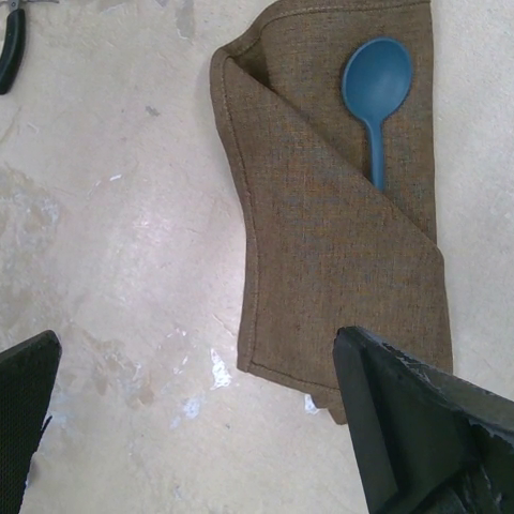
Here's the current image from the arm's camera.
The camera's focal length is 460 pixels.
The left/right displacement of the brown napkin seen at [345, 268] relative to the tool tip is 8 centimetres to the right.
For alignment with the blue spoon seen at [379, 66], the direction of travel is right.
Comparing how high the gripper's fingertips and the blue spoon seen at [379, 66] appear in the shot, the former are lower.
